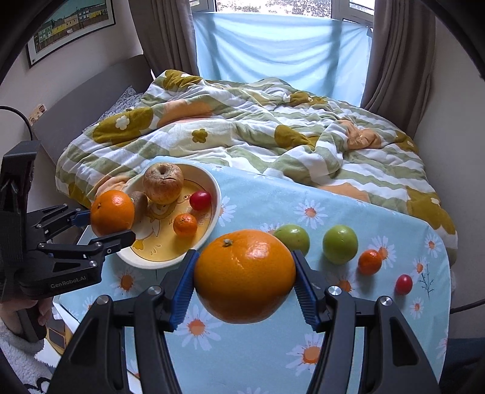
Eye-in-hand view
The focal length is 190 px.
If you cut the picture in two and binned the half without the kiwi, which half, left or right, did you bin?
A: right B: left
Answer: A
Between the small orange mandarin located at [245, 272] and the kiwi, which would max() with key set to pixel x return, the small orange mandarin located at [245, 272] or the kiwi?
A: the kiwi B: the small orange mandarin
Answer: B
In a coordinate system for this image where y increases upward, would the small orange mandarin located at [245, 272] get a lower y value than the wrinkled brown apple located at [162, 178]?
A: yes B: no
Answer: A
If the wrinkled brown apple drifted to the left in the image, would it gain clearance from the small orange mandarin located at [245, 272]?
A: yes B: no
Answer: A
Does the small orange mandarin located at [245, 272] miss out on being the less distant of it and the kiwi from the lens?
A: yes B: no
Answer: B
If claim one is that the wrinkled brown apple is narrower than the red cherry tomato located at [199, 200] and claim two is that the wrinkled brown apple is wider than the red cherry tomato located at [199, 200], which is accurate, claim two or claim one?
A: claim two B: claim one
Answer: A
